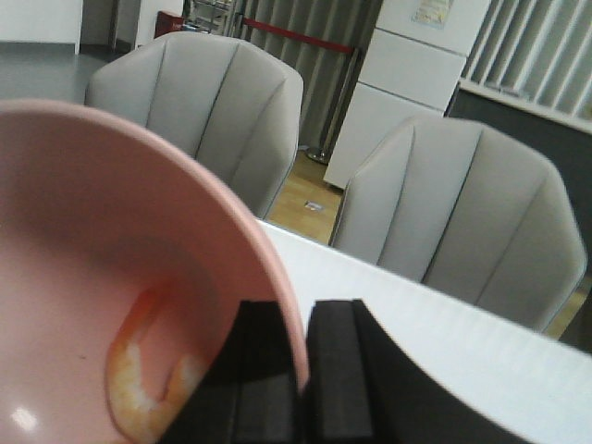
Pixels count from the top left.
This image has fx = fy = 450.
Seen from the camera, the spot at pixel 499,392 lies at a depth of 426 millimetres.
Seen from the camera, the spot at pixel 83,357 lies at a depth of 154 millimetres.
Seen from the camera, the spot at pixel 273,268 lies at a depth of 98 millimetres.
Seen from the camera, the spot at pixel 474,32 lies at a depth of 2524 millimetres.
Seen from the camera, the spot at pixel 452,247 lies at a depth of 975 millimetres.
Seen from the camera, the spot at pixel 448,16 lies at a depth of 2540 millimetres.
